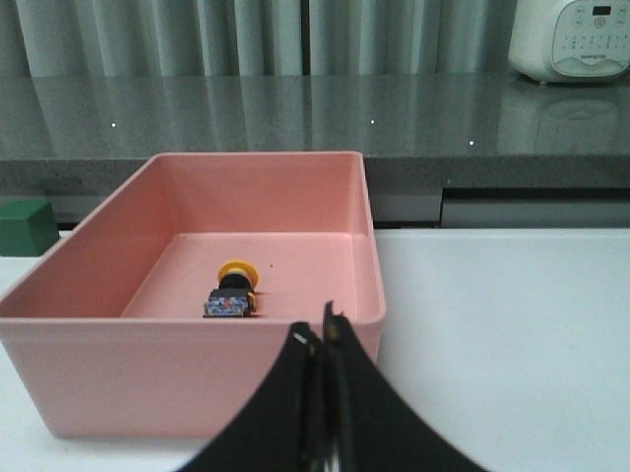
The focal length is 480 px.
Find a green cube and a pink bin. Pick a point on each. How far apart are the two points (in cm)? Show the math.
Green cube: at (30, 231), depth ~ 55.1 cm
Pink bin: at (112, 348), depth ~ 29.2 cm
Offset across the image ~ 20.9 cm
Depth offset = 55.1 - 29.2 = 25.9 cm
Distance = sqrt(offset across the image**2 + depth offset**2) = sqrt(20.9**2 + 25.9**2) = 33.3 cm
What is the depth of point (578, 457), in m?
0.311
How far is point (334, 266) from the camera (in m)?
0.522
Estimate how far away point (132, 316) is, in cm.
45.2
